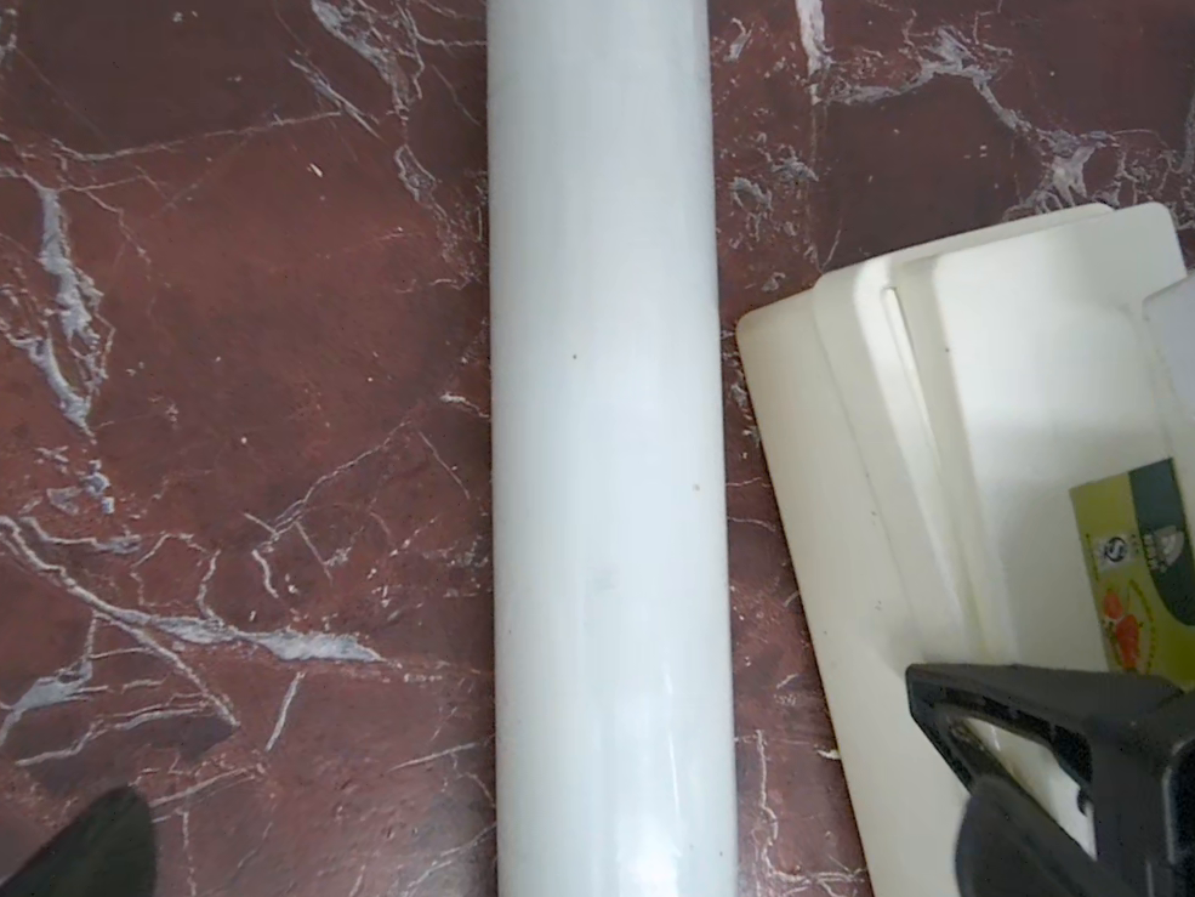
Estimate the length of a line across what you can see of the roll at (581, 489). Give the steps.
Real span ≈ 6.3 cm
Opposite edges: (493, 492), (724, 486)
Apparent span = √((724 - 493)² + (492 - 486)²) = 231 px
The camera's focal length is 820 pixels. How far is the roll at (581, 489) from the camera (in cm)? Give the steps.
Distance = focal length · real span / apparent span = 820 · 6.3 / 231 = 22.4 cm
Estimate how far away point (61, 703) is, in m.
0.23
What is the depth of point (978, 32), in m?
0.32
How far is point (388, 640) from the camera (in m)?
0.25
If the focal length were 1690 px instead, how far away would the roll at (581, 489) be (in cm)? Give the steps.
Distance = focal length · real span / apparent span = 1690 · 6.3 / 231 = 46.1 cm
